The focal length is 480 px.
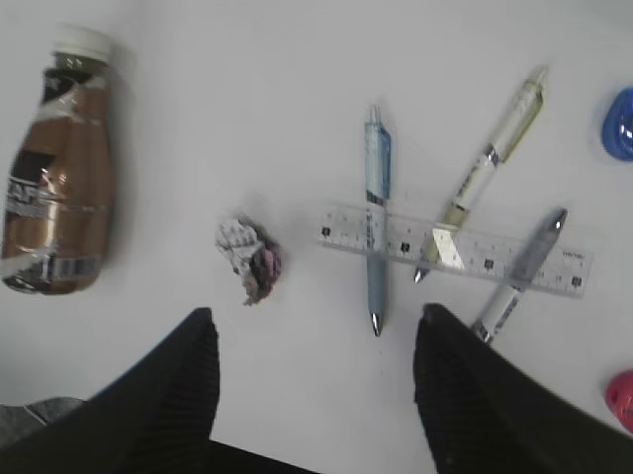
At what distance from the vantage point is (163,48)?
32.3cm

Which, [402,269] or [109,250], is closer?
[402,269]

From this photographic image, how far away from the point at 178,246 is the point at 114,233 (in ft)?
0.16

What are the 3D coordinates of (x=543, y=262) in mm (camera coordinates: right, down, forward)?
(132, 26, 287)

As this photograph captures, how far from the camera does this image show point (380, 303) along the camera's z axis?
308 millimetres

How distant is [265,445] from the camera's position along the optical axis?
0.34 m

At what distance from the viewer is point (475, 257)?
293 mm

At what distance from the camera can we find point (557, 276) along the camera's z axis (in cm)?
28.6

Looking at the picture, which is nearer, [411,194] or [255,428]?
[411,194]

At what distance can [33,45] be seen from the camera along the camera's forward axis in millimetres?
337

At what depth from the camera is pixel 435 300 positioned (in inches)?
12.27

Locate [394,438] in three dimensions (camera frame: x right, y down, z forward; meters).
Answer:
(0.051, 0.149, 0.329)

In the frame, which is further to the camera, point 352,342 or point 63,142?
point 352,342

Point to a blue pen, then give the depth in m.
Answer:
(376, 218), 0.302 m

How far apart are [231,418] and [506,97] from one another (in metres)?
0.28

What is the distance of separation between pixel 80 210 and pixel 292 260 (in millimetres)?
135

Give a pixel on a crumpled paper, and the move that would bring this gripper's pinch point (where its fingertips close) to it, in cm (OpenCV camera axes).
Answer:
[249,259], offset (-4.1, 0.0, 18.0)

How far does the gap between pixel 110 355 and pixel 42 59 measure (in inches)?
8.44

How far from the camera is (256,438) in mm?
345
